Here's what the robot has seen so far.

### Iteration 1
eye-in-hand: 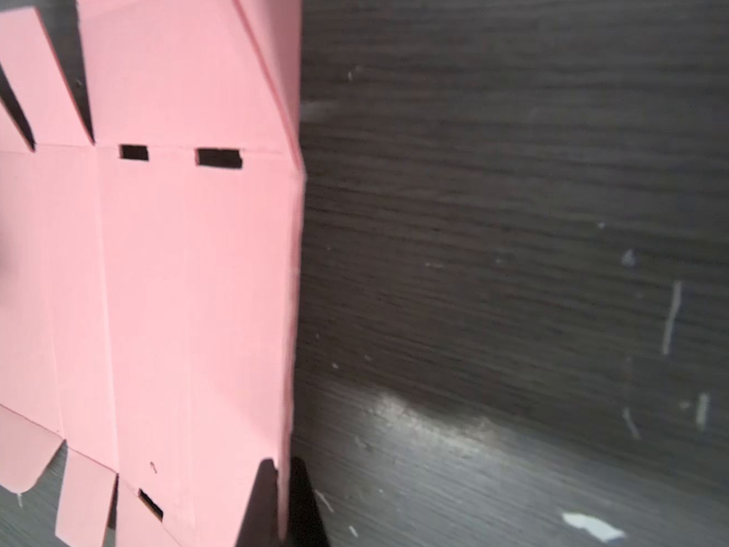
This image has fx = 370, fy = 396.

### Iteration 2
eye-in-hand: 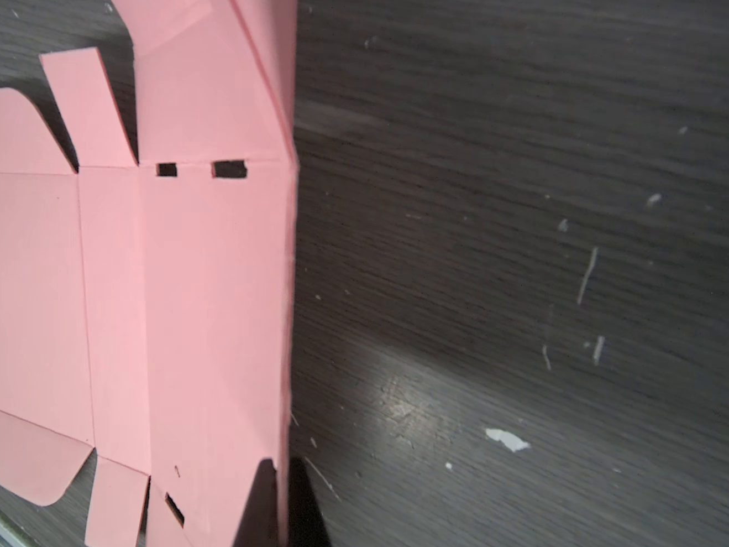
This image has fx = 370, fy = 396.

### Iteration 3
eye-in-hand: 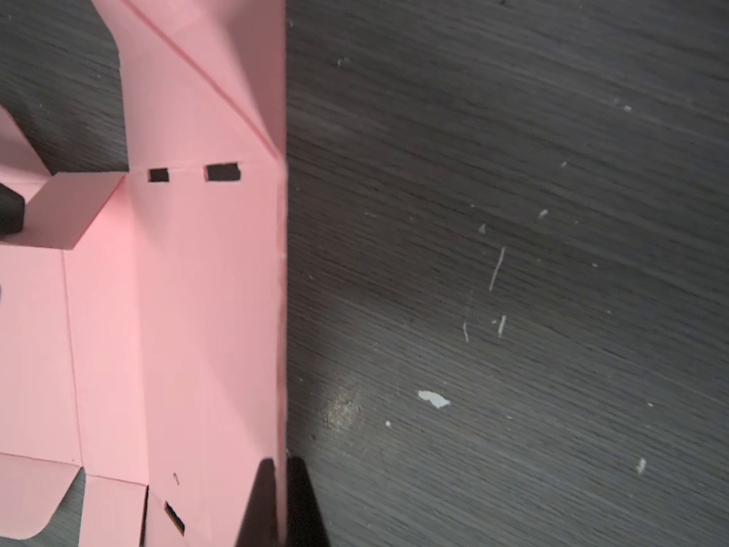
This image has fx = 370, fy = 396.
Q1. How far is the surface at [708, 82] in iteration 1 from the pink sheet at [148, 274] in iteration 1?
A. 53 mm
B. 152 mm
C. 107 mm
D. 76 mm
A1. B

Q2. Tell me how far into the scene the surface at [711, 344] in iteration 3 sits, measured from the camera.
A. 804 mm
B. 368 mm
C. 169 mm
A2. C

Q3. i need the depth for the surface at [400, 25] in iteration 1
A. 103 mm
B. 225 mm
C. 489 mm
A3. A

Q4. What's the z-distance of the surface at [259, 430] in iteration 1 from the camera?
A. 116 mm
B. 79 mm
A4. A

